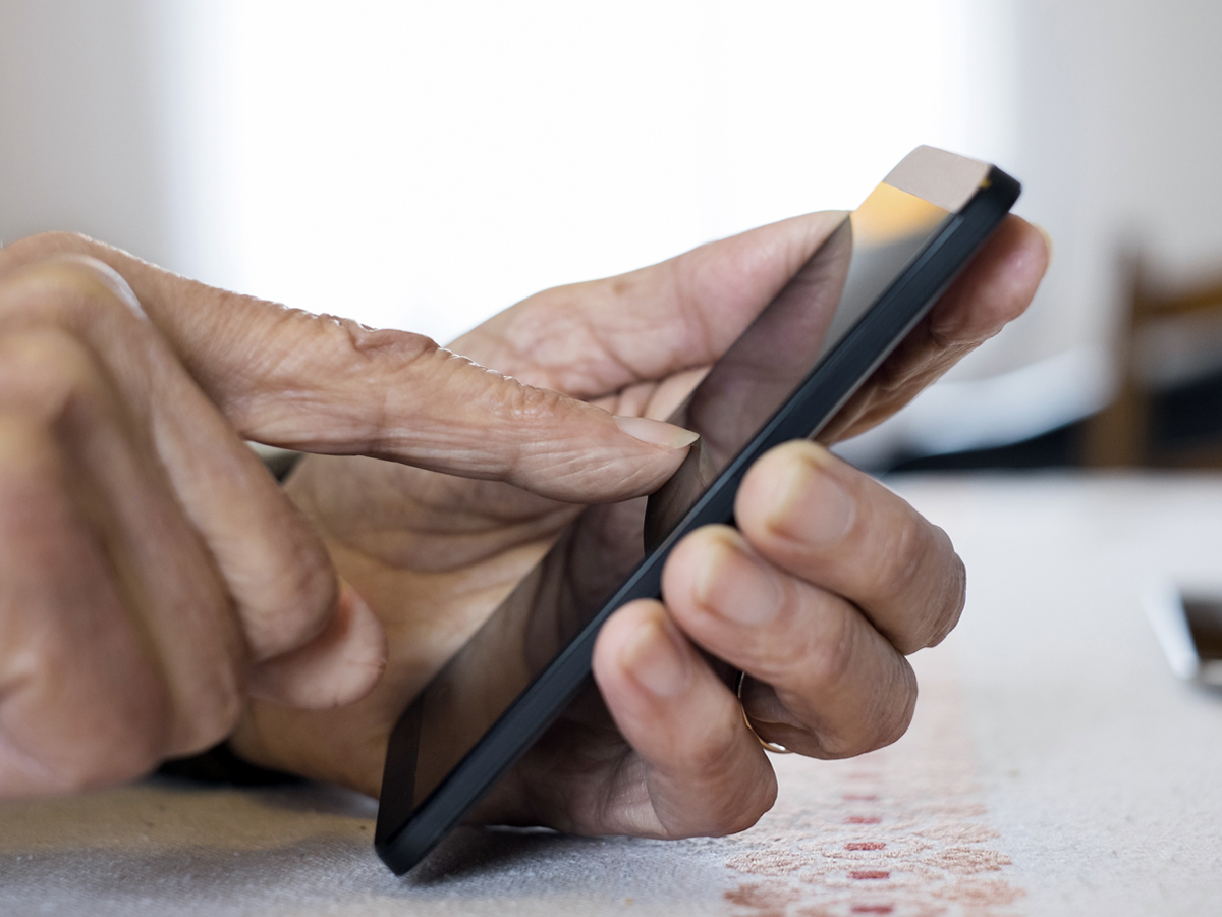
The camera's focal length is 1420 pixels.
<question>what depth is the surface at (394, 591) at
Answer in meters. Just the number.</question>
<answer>0.275</answer>
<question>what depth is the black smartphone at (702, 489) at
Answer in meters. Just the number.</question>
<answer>0.198</answer>
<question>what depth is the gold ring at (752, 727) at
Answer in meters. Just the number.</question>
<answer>0.217</answer>
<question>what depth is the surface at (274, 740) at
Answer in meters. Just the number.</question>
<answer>0.259</answer>
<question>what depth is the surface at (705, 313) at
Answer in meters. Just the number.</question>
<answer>0.279</answer>
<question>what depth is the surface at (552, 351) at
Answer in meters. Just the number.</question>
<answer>0.294</answer>
